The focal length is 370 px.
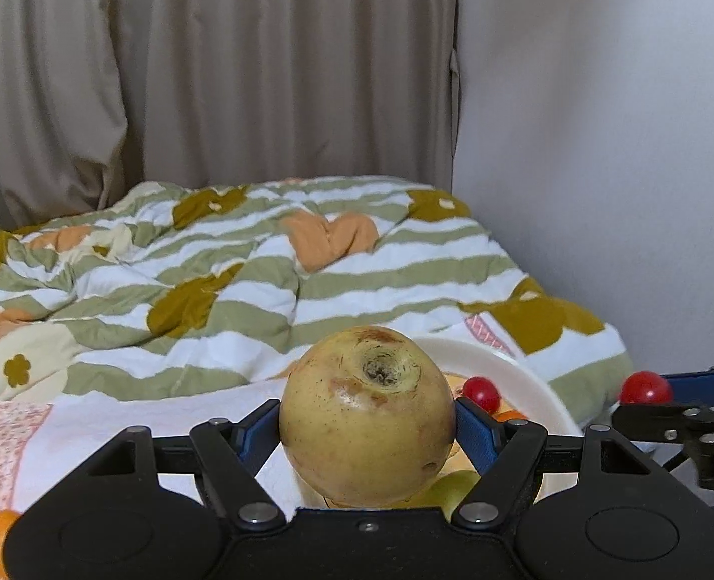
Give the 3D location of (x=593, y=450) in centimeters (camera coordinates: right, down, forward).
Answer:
(6.0, 4.0, 7.5)

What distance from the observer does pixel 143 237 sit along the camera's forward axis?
0.867 m

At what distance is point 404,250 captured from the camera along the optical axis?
820 millimetres

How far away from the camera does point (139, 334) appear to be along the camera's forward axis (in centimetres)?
58.7

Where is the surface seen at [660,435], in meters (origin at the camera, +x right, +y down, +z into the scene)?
(0.132, 0.060, 0.113)

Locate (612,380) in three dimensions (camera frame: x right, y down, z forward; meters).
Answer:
(0.370, 0.124, 0.437)

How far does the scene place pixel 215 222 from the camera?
3.064 ft

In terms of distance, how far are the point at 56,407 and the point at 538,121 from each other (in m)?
1.092

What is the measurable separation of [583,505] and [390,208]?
3.102 ft

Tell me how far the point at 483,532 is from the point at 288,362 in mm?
529

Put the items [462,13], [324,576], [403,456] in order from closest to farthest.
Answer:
[324,576]
[403,456]
[462,13]

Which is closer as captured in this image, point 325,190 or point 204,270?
point 204,270

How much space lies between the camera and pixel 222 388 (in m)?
0.477

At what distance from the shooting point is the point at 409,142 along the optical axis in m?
1.341

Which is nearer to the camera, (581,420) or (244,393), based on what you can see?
(244,393)

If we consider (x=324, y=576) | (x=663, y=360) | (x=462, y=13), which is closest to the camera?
(x=324, y=576)

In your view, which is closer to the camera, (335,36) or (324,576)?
(324,576)

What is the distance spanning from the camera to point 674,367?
527 mm

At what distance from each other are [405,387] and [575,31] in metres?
0.931

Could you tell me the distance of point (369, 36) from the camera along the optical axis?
1.072m

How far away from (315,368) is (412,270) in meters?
0.660

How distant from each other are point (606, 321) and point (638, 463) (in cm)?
81.7

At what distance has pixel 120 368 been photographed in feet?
1.760
